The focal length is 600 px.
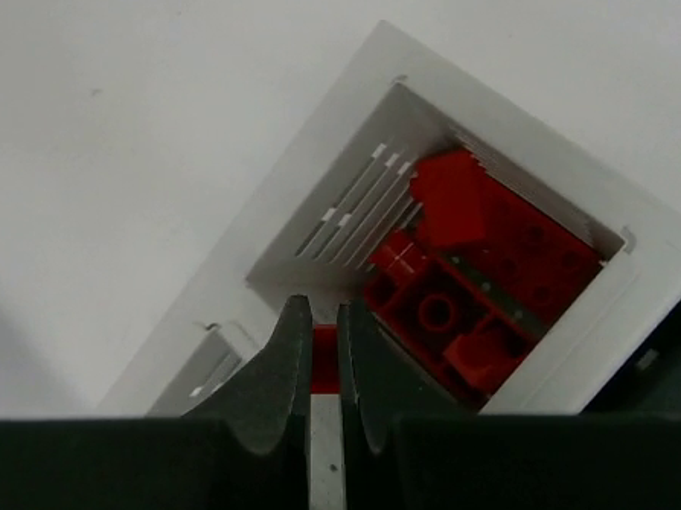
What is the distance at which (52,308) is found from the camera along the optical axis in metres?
0.384

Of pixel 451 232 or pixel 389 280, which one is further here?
pixel 389 280

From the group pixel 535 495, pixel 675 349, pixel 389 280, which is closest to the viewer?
pixel 535 495

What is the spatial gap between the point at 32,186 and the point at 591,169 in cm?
37.6

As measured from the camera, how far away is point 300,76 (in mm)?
328

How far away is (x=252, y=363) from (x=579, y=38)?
0.797 ft

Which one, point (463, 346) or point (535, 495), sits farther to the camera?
point (463, 346)

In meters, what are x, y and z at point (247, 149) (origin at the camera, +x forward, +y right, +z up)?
(0.337, -0.053, 0.060)

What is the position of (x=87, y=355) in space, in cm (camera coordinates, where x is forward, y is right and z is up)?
(37.0, -15.5, -6.2)

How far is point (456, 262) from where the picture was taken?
21.5 centimetres

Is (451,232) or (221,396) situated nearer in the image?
(221,396)

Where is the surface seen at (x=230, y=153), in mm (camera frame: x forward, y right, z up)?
(341, -63, 59)

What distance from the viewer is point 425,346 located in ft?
0.733

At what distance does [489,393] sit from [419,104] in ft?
0.327

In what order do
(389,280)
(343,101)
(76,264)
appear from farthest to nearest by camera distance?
(76,264) > (389,280) > (343,101)

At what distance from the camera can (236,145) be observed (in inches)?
13.40

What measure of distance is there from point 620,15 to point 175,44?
0.826 ft

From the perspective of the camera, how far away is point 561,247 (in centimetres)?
21.8

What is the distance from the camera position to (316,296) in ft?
0.711

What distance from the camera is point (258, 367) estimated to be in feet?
0.323

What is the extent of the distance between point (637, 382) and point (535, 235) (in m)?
0.087

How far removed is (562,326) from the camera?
143mm

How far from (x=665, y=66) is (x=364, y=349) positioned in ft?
0.742
